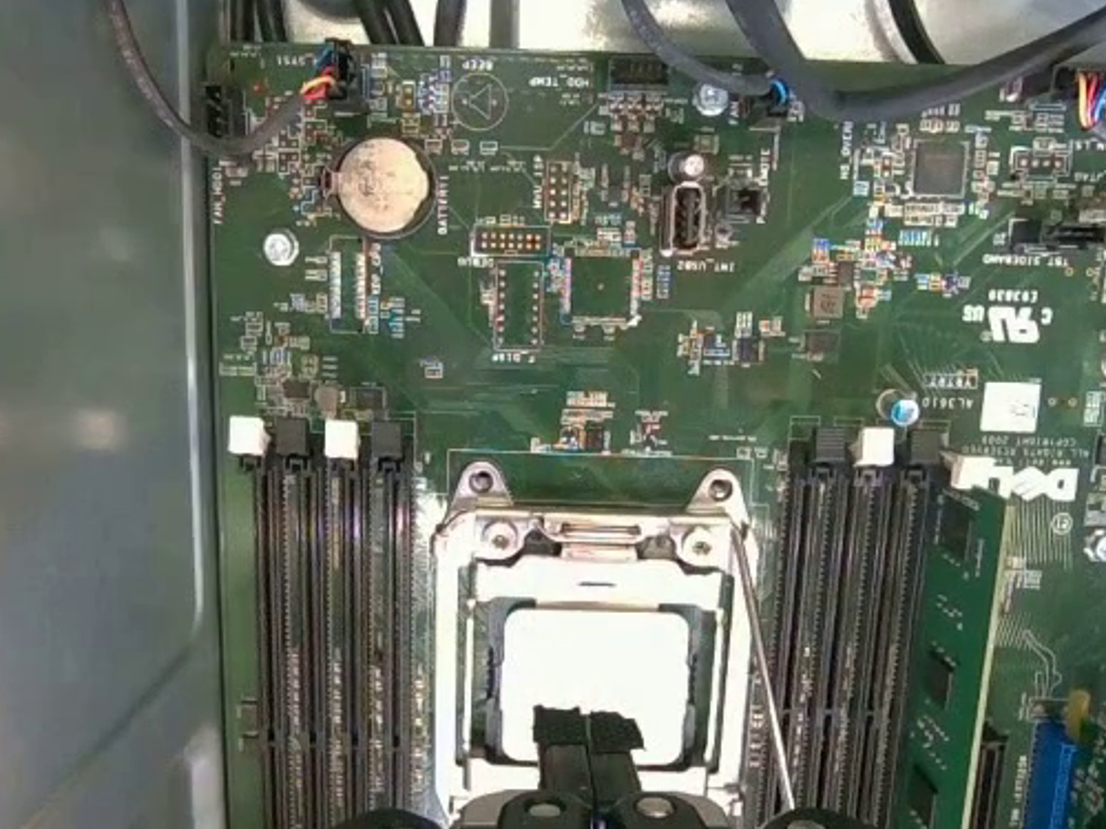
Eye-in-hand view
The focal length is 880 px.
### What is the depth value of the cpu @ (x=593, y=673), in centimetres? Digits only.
20.6

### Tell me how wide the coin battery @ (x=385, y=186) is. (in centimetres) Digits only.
2.1

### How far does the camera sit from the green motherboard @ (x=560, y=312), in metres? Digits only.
0.201

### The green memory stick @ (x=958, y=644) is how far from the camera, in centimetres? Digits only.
18.9

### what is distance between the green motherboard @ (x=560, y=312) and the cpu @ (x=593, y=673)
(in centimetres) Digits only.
8.5

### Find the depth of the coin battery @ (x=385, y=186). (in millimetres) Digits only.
190

